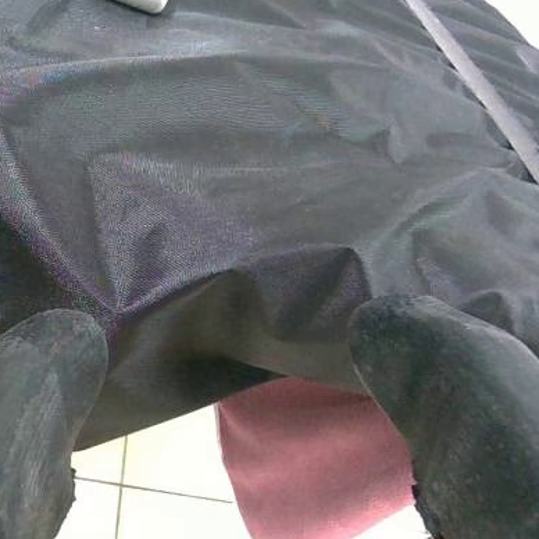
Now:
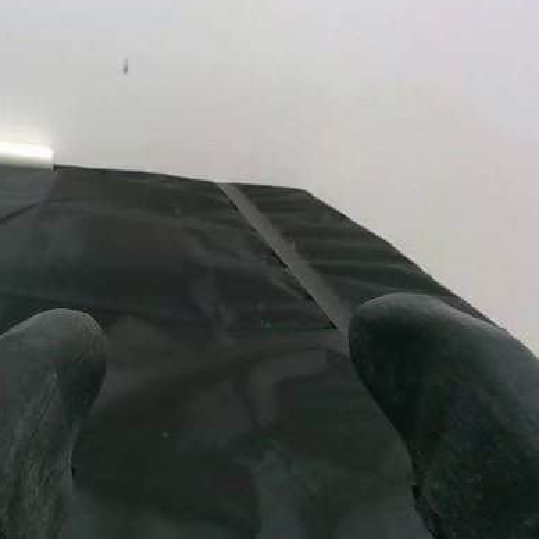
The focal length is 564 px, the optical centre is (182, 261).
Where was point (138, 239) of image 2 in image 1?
out of view
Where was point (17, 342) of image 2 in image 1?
on the gripper
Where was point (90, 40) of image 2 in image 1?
out of view
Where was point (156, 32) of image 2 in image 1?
out of view
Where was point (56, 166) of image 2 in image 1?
out of view
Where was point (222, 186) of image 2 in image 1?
out of view
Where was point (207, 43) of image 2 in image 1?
out of view
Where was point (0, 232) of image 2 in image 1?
out of view
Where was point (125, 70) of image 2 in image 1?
out of view
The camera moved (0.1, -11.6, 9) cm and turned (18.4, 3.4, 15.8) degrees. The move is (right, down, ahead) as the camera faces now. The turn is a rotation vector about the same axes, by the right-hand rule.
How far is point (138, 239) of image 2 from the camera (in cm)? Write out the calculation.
Same point in image 1: out of view, so can't triangulate
Depth: about 40.4 cm
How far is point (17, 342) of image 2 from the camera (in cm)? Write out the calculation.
Same point in image 1: it moves with the camera, so can't triangulate
Depth: about 7.8 cm
